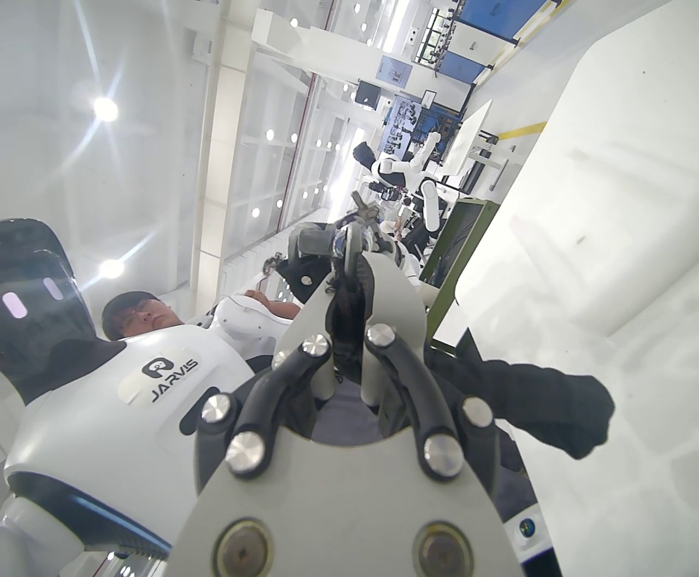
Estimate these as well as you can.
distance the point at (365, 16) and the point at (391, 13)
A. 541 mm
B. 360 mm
A
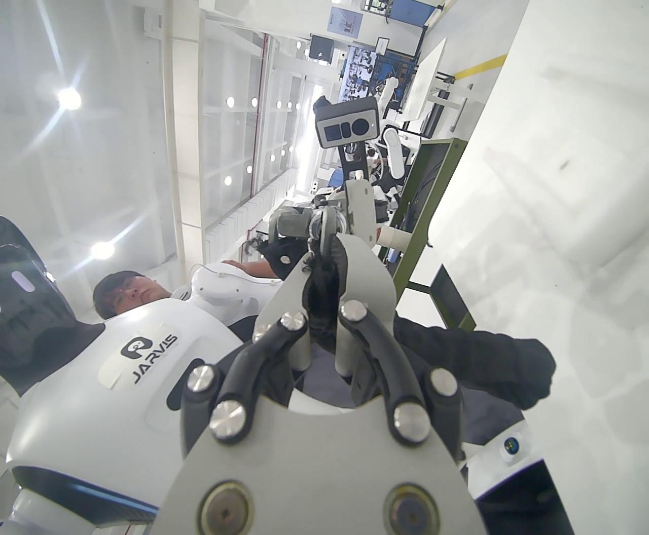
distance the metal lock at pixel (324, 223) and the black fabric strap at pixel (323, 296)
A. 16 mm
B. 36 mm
B
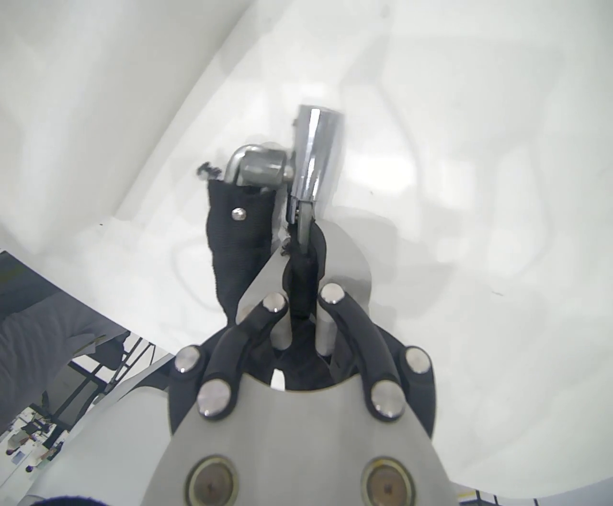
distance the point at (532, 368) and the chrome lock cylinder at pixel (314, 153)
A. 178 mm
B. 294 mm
A
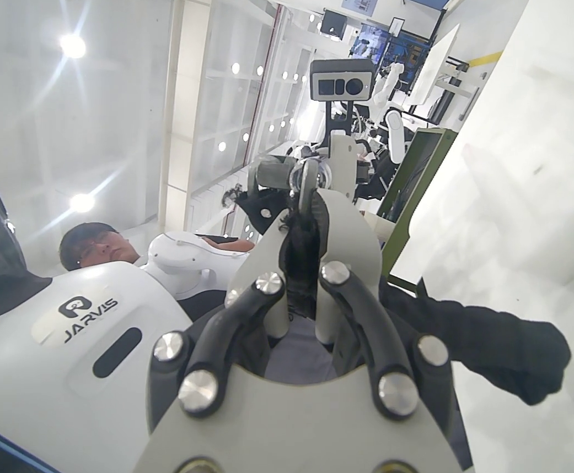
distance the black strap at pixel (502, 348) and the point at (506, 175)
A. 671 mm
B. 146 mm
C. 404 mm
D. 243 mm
D
